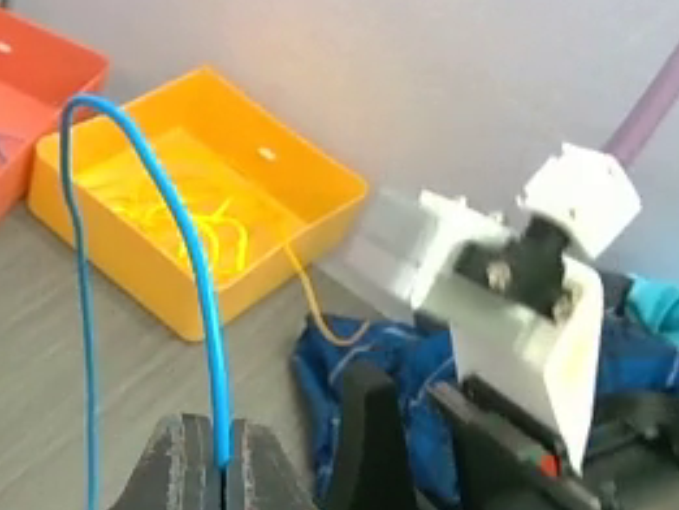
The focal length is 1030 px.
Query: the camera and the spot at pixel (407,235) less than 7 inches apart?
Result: No.
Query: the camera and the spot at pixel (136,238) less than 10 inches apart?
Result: No.
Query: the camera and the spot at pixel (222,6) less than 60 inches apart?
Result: Yes.
